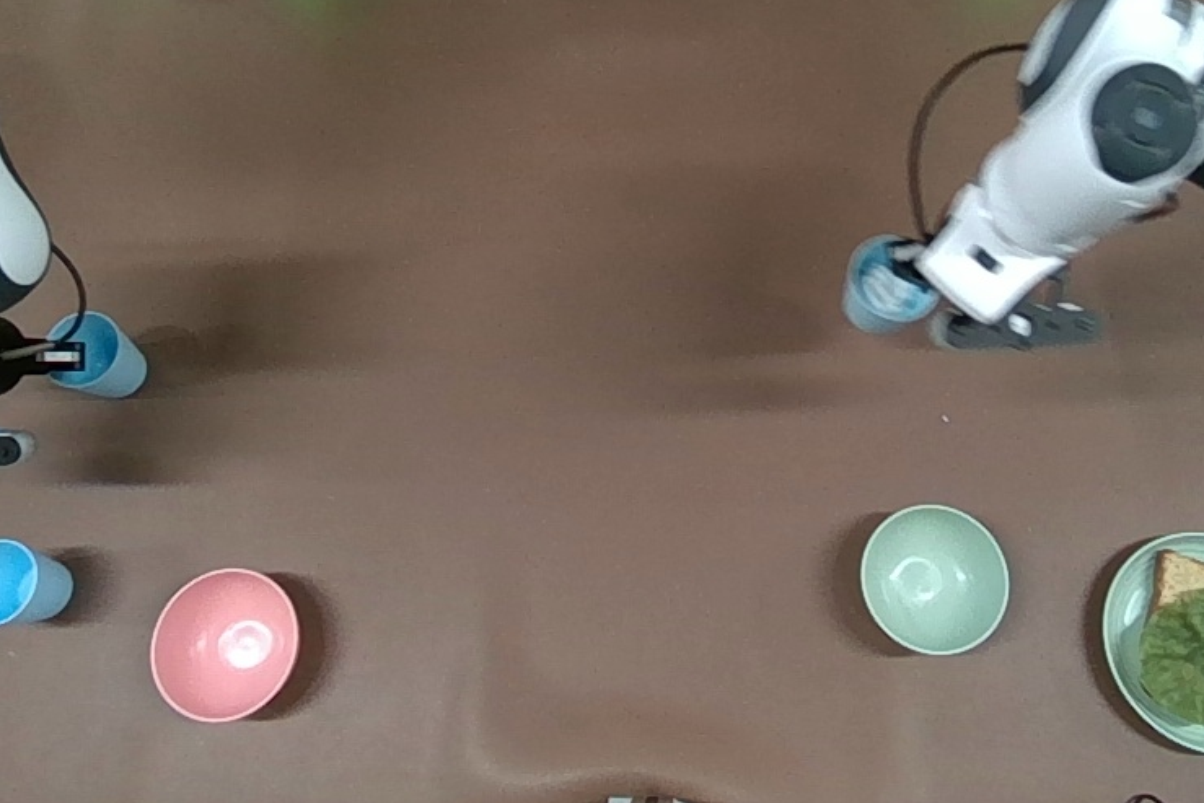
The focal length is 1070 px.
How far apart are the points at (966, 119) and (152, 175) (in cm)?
90.9
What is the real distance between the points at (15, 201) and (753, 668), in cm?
72.8
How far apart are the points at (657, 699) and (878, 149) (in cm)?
62.4
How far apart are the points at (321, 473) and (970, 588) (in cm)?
64.0
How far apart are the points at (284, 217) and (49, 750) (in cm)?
56.0
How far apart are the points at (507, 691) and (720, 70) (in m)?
0.697
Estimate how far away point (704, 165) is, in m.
1.184
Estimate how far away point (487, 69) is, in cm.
123.5
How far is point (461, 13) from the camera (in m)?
1.257
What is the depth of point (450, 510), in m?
1.059
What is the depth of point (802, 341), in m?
1.102
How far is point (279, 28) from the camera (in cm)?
125.0
